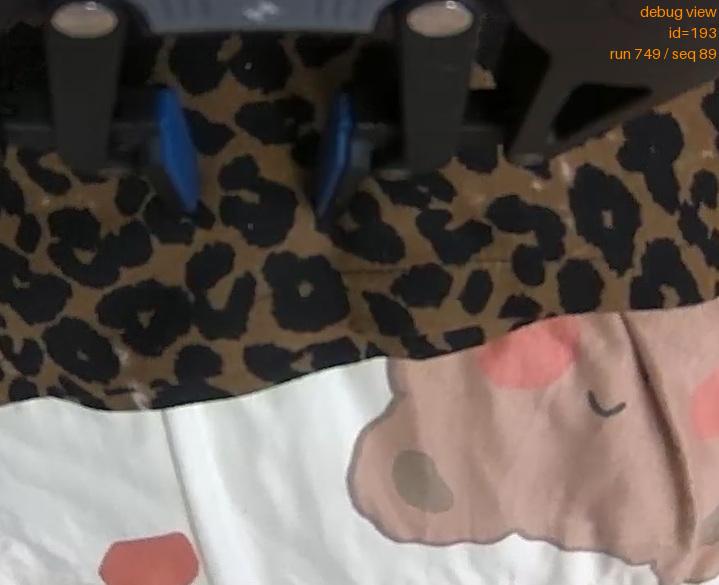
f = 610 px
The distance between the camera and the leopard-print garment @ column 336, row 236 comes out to fifteen centimetres.
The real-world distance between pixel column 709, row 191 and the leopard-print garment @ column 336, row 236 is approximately eleven centimetres.
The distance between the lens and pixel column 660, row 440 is twenty centimetres.
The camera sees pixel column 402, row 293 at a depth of sixteen centimetres.
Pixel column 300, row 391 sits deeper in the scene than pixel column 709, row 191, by six centimetres.
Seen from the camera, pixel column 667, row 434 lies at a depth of twenty centimetres.
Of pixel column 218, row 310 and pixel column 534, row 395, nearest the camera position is pixel column 218, row 310.
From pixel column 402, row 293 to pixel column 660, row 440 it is twelve centimetres.
